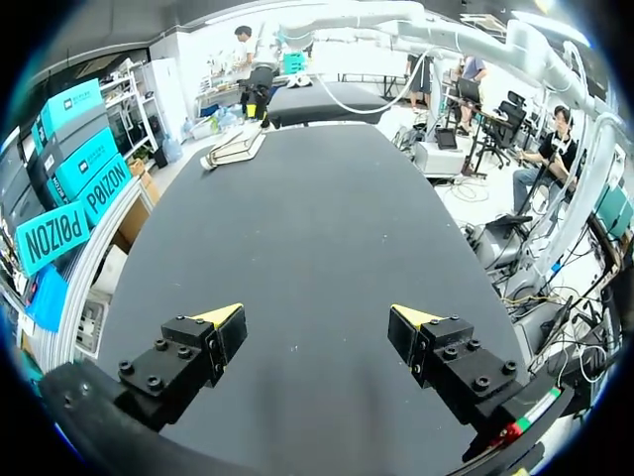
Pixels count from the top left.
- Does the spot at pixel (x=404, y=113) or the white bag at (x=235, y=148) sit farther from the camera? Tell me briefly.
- It's the spot at pixel (x=404, y=113).
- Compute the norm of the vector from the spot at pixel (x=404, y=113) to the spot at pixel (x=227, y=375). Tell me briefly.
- Estimated: 172.2 inches.
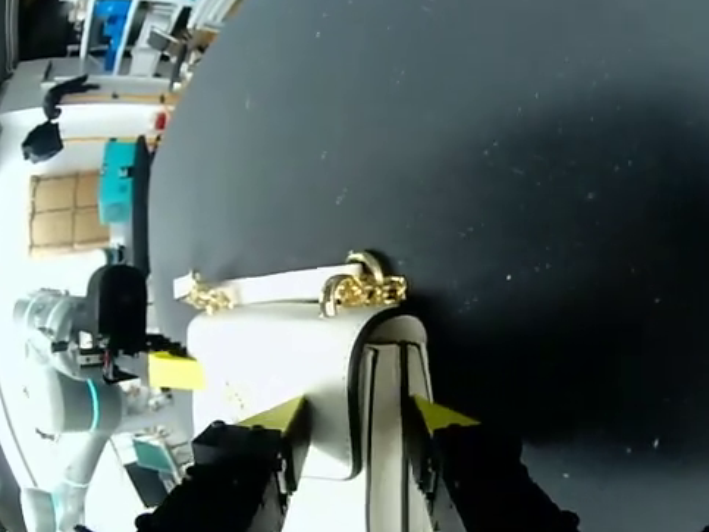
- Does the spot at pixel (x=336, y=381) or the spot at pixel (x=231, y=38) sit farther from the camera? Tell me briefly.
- It's the spot at pixel (x=231, y=38).
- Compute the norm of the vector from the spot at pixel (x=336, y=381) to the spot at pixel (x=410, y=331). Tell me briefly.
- Estimated: 1.3 inches.
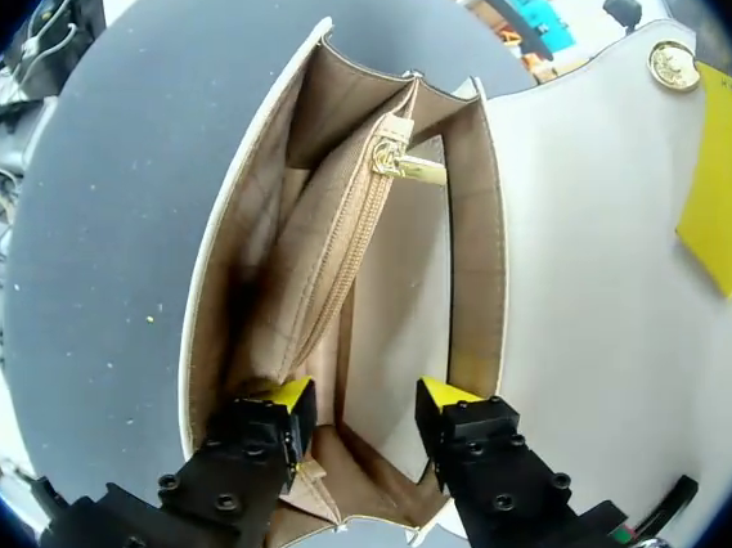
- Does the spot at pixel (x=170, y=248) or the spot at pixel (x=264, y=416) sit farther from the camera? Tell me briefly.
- It's the spot at pixel (x=170, y=248).
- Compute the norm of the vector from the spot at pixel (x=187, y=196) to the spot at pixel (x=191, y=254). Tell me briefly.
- Estimated: 1.4 inches.
